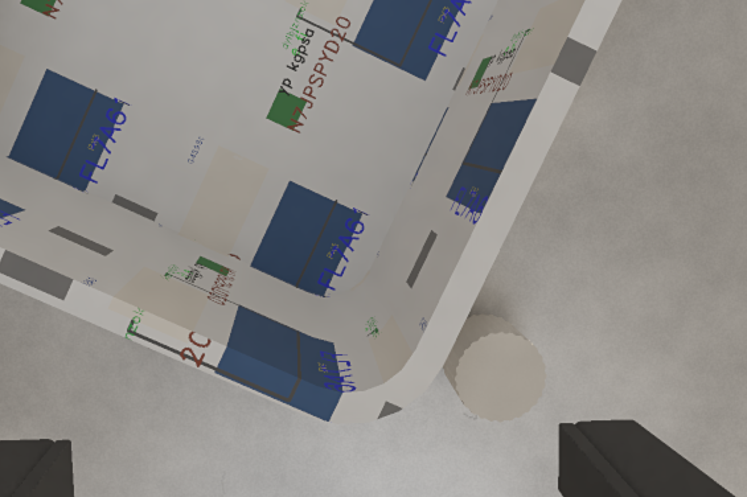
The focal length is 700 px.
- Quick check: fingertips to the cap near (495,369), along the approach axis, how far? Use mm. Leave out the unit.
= 114
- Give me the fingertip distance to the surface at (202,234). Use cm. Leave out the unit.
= 13.5
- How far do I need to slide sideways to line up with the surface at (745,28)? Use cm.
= right: 14.2
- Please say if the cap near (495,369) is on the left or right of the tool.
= right
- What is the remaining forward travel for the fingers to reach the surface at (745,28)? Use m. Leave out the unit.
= 0.136
